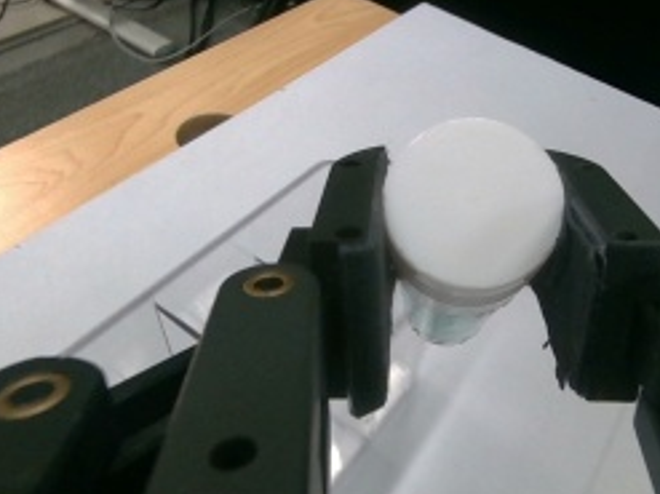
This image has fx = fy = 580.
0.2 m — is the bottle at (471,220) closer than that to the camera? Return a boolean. True
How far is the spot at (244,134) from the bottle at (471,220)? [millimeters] 317
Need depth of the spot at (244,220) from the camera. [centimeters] 34.1
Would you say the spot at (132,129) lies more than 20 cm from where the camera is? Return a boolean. True
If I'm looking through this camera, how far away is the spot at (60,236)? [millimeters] 331
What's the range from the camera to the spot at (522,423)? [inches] 10.2
